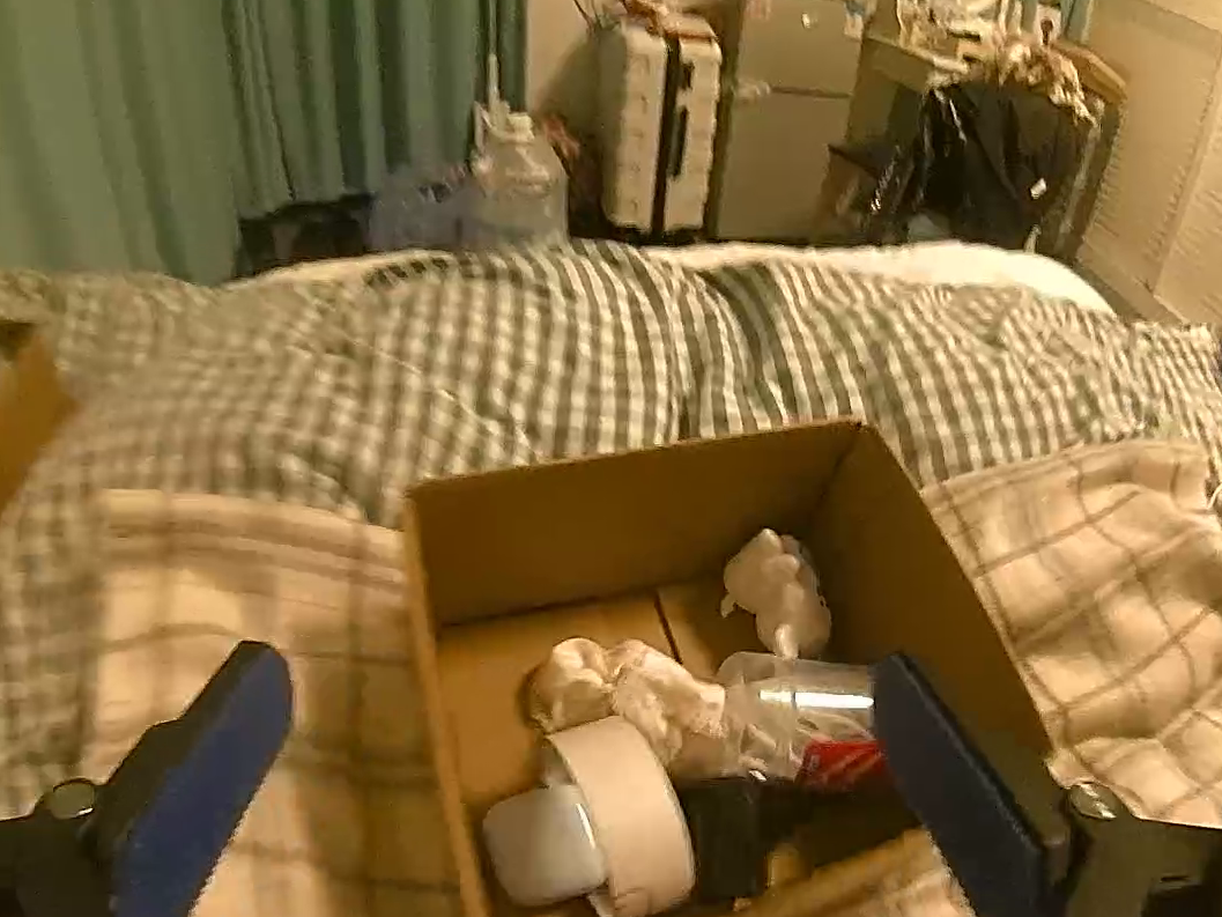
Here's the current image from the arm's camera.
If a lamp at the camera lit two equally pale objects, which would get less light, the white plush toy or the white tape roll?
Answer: the white plush toy
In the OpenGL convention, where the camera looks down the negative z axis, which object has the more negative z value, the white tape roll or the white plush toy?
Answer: the white plush toy
